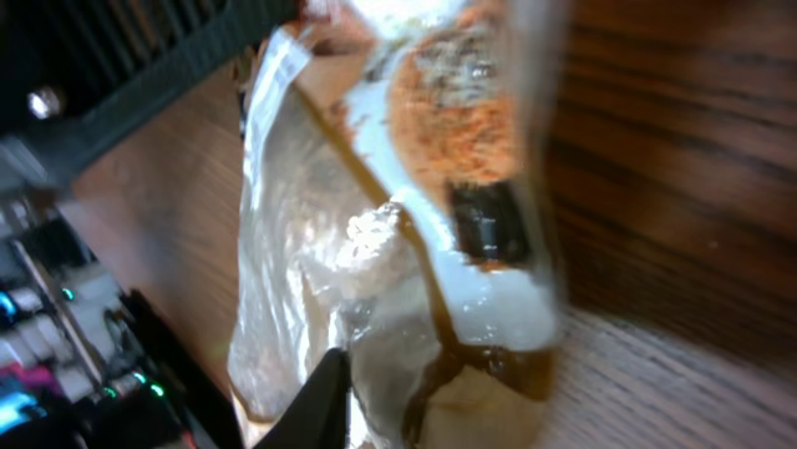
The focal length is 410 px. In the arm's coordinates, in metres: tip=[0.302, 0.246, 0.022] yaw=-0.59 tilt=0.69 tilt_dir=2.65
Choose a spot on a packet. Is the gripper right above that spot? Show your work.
Packet: at (396, 262)
Going straight down, the gripper lands at: (411, 355)
Error right in the image: about -0.012 m
Error up in the image: about 0.018 m
Image right, in the arm's axes = (cos(yaw), sin(yaw)) = (cos(-0.59), sin(-0.59)) = (0.831, -0.556)
Image up, in the arm's axes = (-sin(yaw), cos(yaw)) = (0.556, 0.831)
Move = error right * image right + error up * image up = -0.012 * (0.831, -0.556) + 0.018 * (0.556, 0.831) = (0.000, 0.022) m
Goal = tip + move = (0.302, 0.246) + (0.000, 0.022) = (0.302, 0.268) m
Length of the move = sqrt(0.000^2 + 0.022^2) = 0.022 m
Lined up (within 0.02 m)? 0.022 >= 0.02, so no
